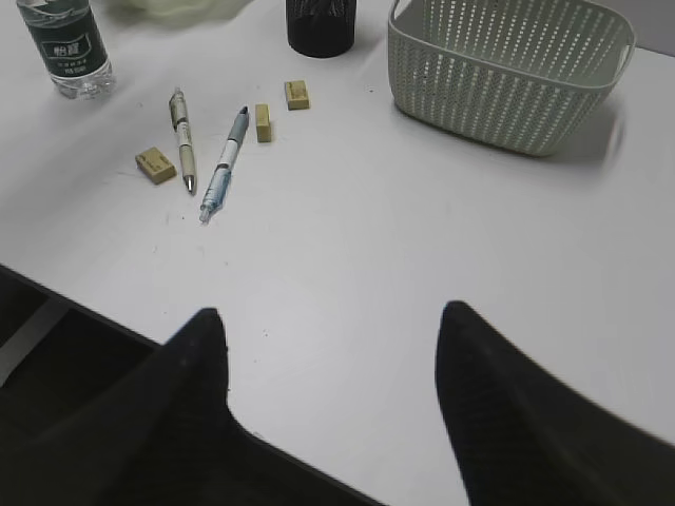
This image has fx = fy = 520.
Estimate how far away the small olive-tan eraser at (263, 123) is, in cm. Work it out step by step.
Physical span ≈ 3.7 cm
Edges: (261, 103), (265, 141)
Span in the image = √((265 − 261)² + (141 − 103)²) = 38 px
Distance = focal length × physical span ÷ span in the image = 520 × 3.7 ÷ 38 = 50.6 cm
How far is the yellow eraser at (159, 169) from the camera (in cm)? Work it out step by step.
Physical span ≈ 3.4 cm
Edges: (143, 153), (169, 179)
Span in the image = √((169 − 143)² + (179 − 153)²) = 37 px
Distance = focal length × physical span ÷ span in the image = 520 × 3.4 ÷ 37 = 47.8 cm
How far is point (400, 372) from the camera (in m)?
0.35
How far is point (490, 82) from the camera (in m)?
0.43
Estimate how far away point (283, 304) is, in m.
0.38
